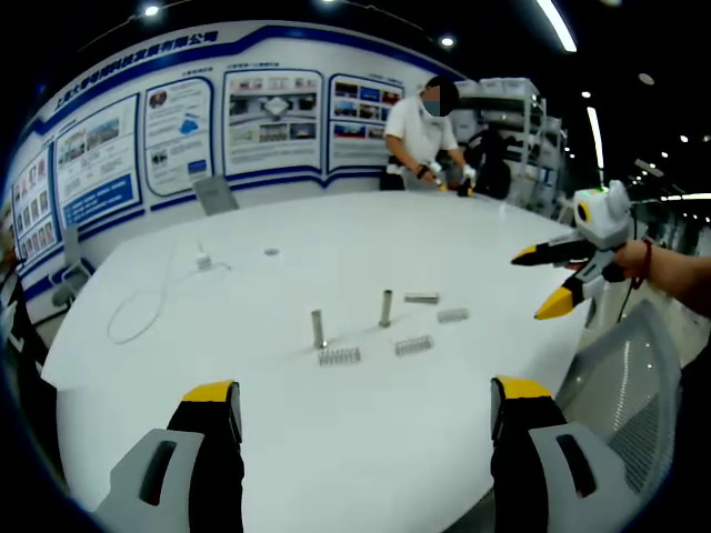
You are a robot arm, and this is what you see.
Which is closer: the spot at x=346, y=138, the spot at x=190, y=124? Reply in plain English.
Of the spot at x=346, y=138 and the spot at x=190, y=124, the shallower in depth is the spot at x=190, y=124.
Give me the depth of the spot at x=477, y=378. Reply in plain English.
The spot at x=477, y=378 has a depth from the camera of 10 in.
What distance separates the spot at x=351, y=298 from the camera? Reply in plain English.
The distance between the lens and the spot at x=351, y=298 is 16 in.
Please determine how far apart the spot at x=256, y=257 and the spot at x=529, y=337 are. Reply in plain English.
The distance of the spot at x=256, y=257 from the spot at x=529, y=337 is about 23 in.
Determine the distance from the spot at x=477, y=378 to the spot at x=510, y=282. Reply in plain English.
The vector from the spot at x=477, y=378 to the spot at x=510, y=282 has a length of 12 in.
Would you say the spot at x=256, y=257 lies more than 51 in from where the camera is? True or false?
False.
